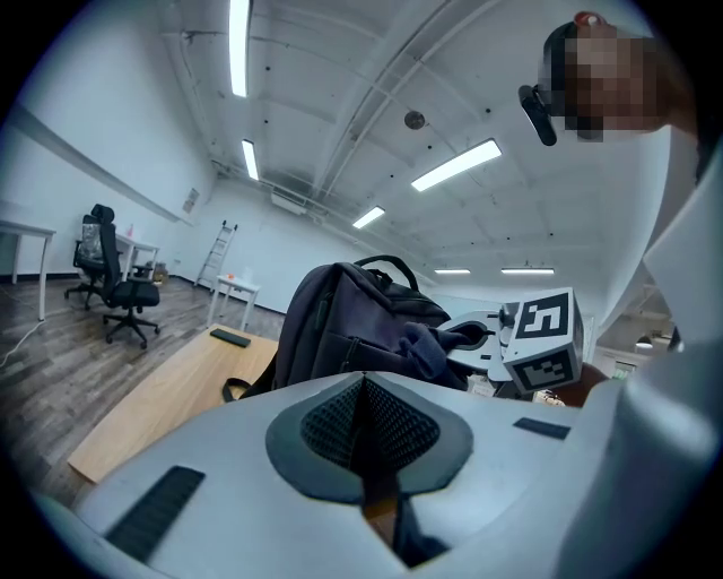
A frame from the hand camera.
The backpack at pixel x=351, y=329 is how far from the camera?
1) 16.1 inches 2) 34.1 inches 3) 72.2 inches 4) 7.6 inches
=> 4
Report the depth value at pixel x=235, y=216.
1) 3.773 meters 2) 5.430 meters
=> 1
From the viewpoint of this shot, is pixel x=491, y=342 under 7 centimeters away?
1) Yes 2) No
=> 2
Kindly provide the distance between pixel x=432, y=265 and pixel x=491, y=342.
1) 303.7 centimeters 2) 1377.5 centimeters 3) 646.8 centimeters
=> 3
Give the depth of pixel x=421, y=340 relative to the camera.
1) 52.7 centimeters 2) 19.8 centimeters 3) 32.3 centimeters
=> 2
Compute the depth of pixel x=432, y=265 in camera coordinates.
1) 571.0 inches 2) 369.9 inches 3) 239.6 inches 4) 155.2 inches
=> 3
